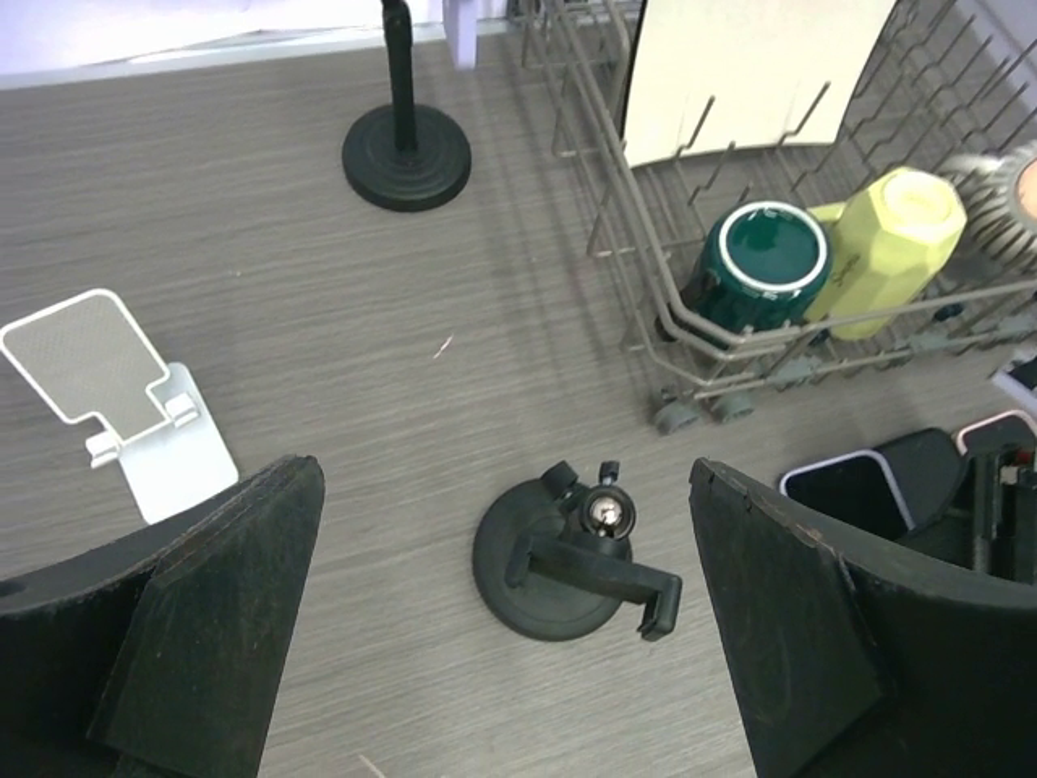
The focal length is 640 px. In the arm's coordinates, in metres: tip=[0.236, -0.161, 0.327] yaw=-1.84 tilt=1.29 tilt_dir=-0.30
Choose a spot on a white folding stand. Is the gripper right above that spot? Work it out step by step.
White folding stand: at (132, 407)
Going straight down, the gripper lands at: (462, 602)
Error right in the image ≈ -0.210 m
Error up in the image ≈ 0.108 m
Image right, in the arm's axes = (cos(yaw), sin(yaw)) = (cos(-1.84), sin(-1.84)) = (-0.266, -0.964)
Image up, in the arm's axes = (-sin(yaw), cos(yaw)) = (0.964, -0.266)
Move = error right · image right + error up · image up = -0.210 · (-0.266, -0.964) + 0.108 · (0.964, -0.266) = (0.160, 0.174) m
Goal = tip + move = (0.236, -0.161) + (0.160, 0.174) = (0.396, 0.013) m
Distance to move = √(0.160² + 0.174²) = 0.236 m
Lined up (within 0.02 m)? 0.236 ≥ 0.02, so no
